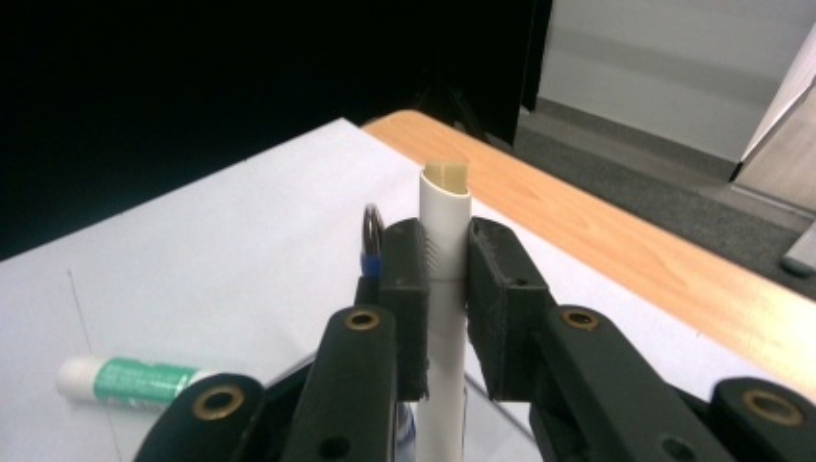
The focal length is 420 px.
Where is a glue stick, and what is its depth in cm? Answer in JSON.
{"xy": [127, 382], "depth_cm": 23.1}
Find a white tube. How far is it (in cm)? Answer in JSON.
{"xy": [445, 347], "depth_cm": 9.6}
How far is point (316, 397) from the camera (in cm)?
5.2
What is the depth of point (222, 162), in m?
0.855
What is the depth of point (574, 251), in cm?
34.2
